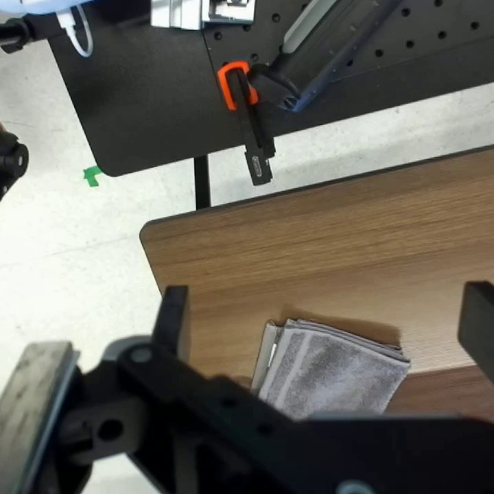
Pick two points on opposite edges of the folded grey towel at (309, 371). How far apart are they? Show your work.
True size ≈ 18.3 cm
Endpoints: (258, 359), (393, 392)
Size in the image = sqrt((393 - 258)^2 + (392 - 359)^2) = 139 px
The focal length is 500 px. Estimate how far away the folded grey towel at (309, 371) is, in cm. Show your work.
Distance = focal length * true size / size in the image = 500 * 18.3 / 139 = 65.8 cm
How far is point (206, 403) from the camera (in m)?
0.090
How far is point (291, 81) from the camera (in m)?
0.411
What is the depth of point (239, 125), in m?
0.480
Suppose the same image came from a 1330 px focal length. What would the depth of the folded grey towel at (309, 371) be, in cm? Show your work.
Distance = focal length * true size / size in the image = 1330 * 18.3 / 139 = 175.1 cm
